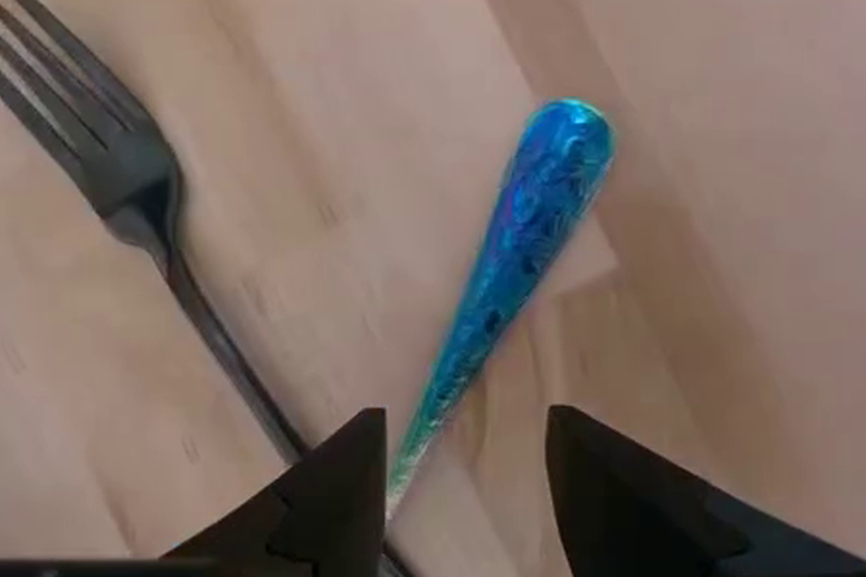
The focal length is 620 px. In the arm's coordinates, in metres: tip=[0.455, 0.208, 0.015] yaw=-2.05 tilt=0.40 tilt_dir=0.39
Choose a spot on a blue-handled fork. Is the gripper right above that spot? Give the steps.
Blue-handled fork: at (501, 262)
Where the gripper would land: (493, 407)
Error right in the picture ≈ 0.002 m
Error up in the picture ≈ 0.029 m
Picture right, in the arm's axes = (cos(yaw), sin(yaw)) = (cos(-2.05), sin(-2.05)) = (-0.461, -0.887)
Picture up, in the arm's axes = (-sin(yaw), cos(yaw)) = (0.887, -0.461)
Move = error right * picture right + error up * picture up = 0.002 * (-0.461, -0.887) + 0.029 * (0.887, -0.461) = (0.025, -0.015) m
Target = tip + move = (0.455, 0.208) + (0.025, -0.015) = (0.480, 0.193) m
Distance to move = sqrt(0.025^2 + (-0.015)^2) = 0.029 m
Lined up (within 0.02 m)? 0.029 >= 0.02, so no
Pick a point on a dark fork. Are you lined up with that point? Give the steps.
Dark fork: at (122, 156)
Where the gripper would land: (493, 407)
Error right in the picture ≈ -0.083 m
Error up in the picture ≈ 0.053 m
Picture right, in the arm's axes = (cos(yaw), sin(yaw)) = (cos(-2.05), sin(-2.05)) = (-0.461, -0.887)
Picture up, in the arm's axes = (-sin(yaw), cos(yaw)) = (0.887, -0.461)
Move = error right * picture right + error up * picture up = -0.083 * (-0.461, -0.887) + 0.053 * (0.887, -0.461) = (0.085, 0.049) m
Target = tip + move = (0.455, 0.208) + (0.085, 0.049) = (0.540, 0.257) m
Distance to move = sqrt(0.085^2 + 0.049^2) = 0.098 m
Lined up (within 0.02 m)? 0.098 >= 0.02, so no
